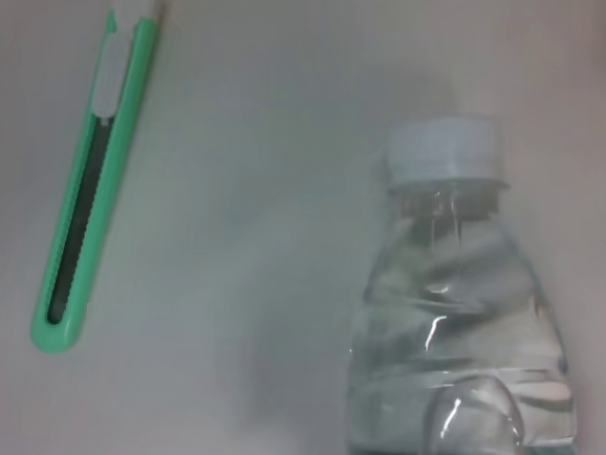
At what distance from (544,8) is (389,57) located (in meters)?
0.051

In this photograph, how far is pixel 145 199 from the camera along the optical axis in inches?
8.62

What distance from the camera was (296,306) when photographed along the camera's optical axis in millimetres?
211

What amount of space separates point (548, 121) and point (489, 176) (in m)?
0.028

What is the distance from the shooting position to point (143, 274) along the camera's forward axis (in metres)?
0.218

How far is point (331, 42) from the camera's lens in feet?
0.702

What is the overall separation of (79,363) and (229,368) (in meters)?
0.052

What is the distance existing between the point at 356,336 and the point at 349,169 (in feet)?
0.179

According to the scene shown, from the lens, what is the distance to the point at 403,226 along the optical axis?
204 mm

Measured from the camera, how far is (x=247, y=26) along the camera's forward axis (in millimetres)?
218

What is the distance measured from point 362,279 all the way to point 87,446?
10.9cm

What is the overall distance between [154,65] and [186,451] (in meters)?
0.131

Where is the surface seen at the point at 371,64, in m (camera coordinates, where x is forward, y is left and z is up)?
(0.211, -0.023, 0.054)

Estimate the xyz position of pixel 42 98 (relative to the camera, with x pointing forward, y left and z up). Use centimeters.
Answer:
(22.6, 9.2, 4.6)

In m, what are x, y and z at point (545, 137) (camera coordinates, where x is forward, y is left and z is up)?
(0.204, -0.077, 0.029)

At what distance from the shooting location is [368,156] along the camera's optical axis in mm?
210

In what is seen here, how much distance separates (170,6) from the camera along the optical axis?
0.221 metres

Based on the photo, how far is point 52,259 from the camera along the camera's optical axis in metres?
0.216
